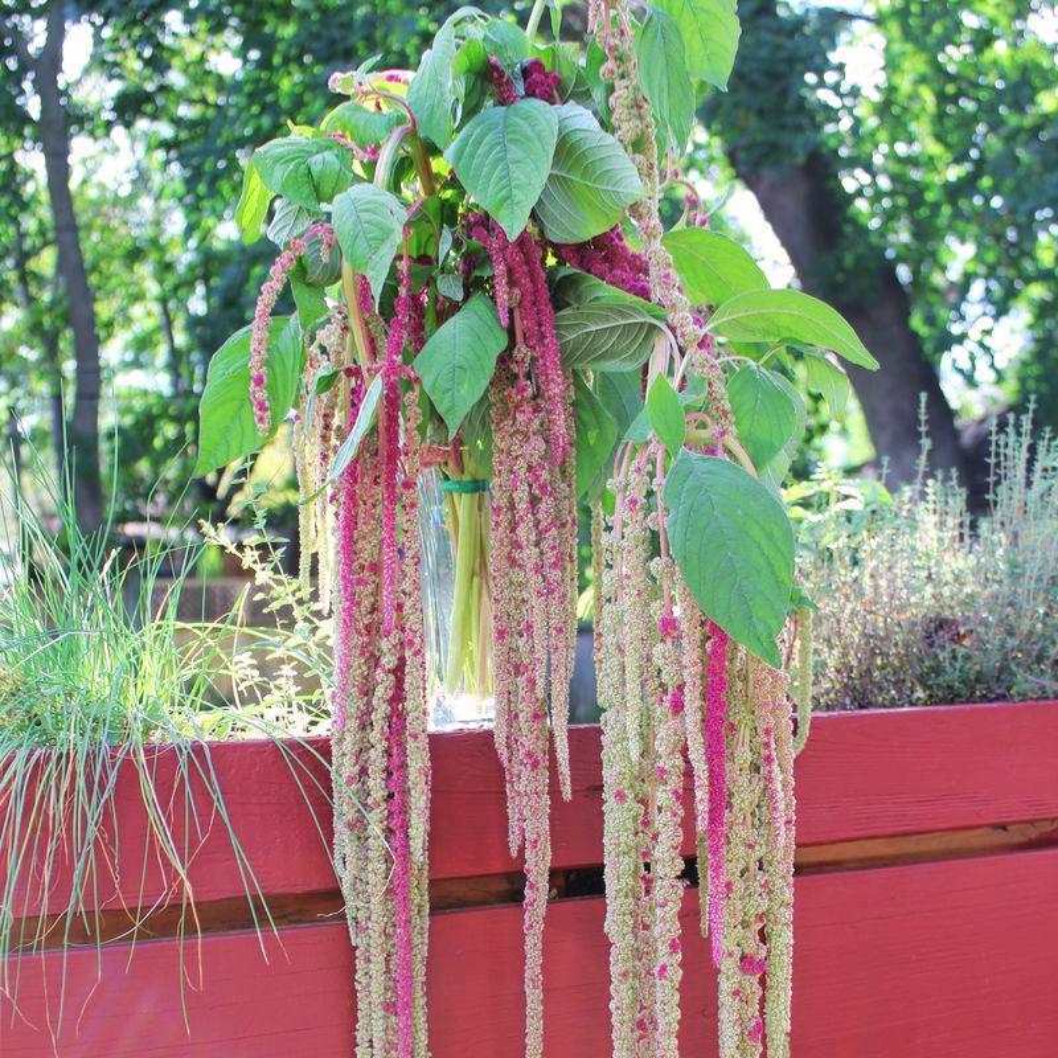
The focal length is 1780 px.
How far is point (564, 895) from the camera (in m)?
1.37
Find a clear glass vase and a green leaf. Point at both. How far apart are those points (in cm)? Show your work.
Clear glass vase: at (456, 599), depth ≈ 139.2 cm
Green leaf: at (730, 549), depth ≈ 112.3 cm
Gap across the image ≈ 18.9 cm
Depth gap = 139.2 - 112.3 = 26.9 cm
Straight-line distance = √(gap across the image² + depth gap²) = √(18.9² + 26.9²) = 32.9 cm
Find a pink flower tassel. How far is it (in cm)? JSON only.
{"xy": [716, 775], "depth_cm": 114.2}
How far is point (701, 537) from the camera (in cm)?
112.9
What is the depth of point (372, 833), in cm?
118.4
